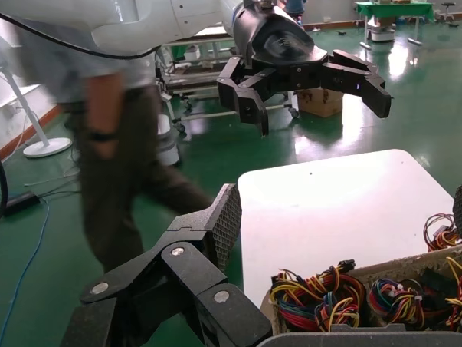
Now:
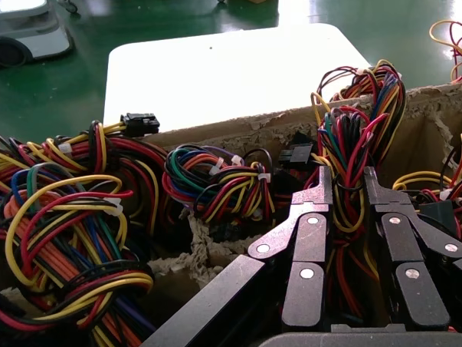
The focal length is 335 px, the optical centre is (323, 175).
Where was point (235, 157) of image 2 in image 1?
[399, 285]
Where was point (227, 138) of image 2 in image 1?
[388, 271]
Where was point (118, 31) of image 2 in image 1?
[214, 145]
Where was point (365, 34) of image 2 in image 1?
[422, 141]
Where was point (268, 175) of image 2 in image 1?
[420, 296]
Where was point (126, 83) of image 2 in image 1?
[254, 204]
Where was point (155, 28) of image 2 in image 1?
[242, 141]
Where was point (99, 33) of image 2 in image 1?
[198, 147]
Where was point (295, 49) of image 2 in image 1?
[377, 173]
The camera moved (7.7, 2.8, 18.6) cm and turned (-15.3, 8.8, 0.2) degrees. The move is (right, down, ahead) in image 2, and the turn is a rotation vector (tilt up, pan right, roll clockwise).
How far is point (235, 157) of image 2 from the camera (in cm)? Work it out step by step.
Same point in image 1: (399, 285)
Lens distortion: small
With the camera's turn undone = (399, 285) rotated by (15.3, -8.8, -0.2) degrees = (344, 190)
Disparity in x = 344 − 235 = 109 px
Pixels from centre = 344 − 323 = 21 px
Depth = (focal length × move right − pixels from centre × move ahead) / disparity = (335 × 7.7 − 21 × 18.6) / 109 = (2579.5 − 390.6) / 109 = 2188.9 / 109 = 20.1 cm
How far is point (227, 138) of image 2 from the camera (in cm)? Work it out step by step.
Same point in image 1: (388, 271)
Lens distortion: small
With the camera's turn undone = (388, 271) rotated by (15.3, -8.8, -0.2) degrees = (334, 178)
Disparity in x = 334 − 227 = 107 px
Pixels from centre = 334 − 323 = 11 px
Depth = (focal length × move right − pixels from centre × move ahead) / disparity = (335 × 7.7 − 11 × 18.6) / 107 = (2579.5 − 204.6) / 107 = 2374.9 / 107 = 22.2 cm
